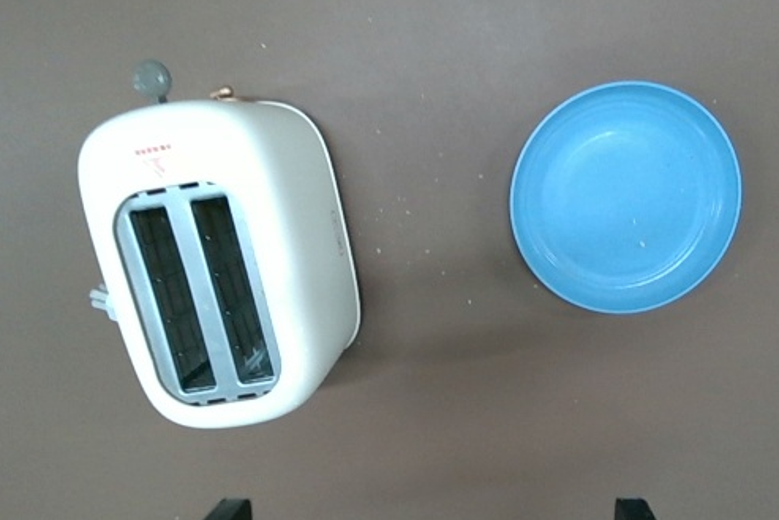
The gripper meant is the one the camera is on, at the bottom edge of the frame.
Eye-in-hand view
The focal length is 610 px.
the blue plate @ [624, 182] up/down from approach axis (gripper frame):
11.5 centimetres up.
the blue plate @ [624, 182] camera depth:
53.9 centimetres.
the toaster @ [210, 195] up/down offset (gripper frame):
9.6 centimetres up.
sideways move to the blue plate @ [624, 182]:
14.2 centimetres right.
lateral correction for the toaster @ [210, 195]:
Left.
